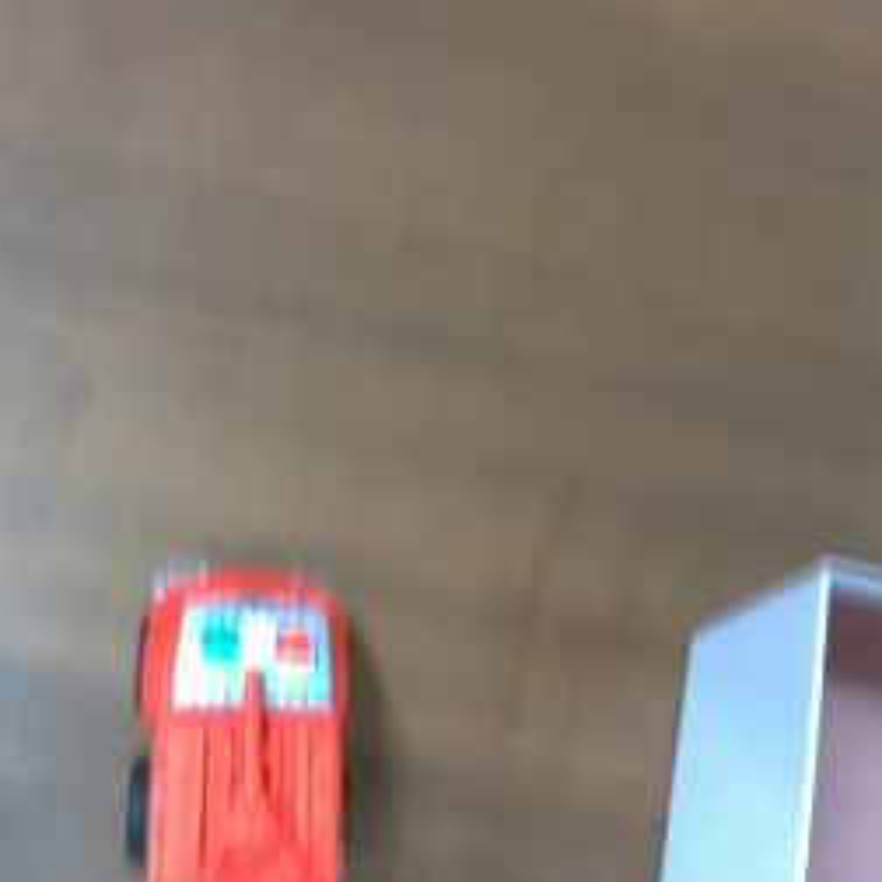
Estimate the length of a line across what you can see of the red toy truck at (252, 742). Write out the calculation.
Physical size: about 4.8 cm
Edges: (152, 739), (341, 746)
Size in pixels = sqrt((341 - 152)^2 + (746 - 739)^2) = 189 px
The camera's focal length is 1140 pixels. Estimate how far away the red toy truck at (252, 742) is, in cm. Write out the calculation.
Distance from the camera = focal length * physical size / size in pixels = 1140 * 4.8 / 189 = 29.0 cm
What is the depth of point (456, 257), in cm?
43.2
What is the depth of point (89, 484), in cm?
36.8
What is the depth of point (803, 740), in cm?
31.4
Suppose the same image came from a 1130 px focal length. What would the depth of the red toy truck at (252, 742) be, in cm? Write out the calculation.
Distance from the camera = focal length * physical size / size in pixels = 1130 * 4.8 / 189 = 28.7 cm
